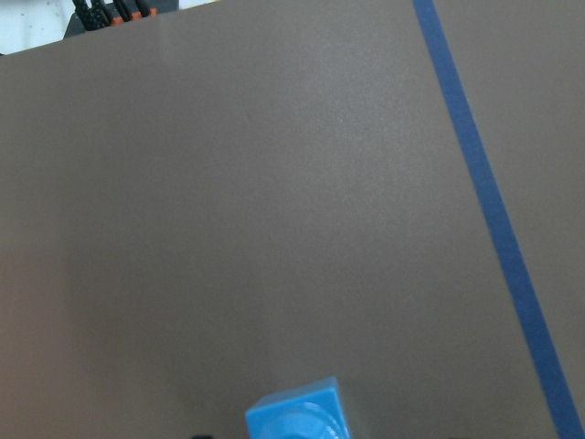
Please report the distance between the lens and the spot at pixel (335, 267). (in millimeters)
189 mm.

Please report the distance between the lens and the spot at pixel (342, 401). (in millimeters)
174 mm.

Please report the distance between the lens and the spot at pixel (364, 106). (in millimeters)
208 mm.

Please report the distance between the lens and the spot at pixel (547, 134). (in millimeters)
196 mm.

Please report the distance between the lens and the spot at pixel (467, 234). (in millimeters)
187 mm.

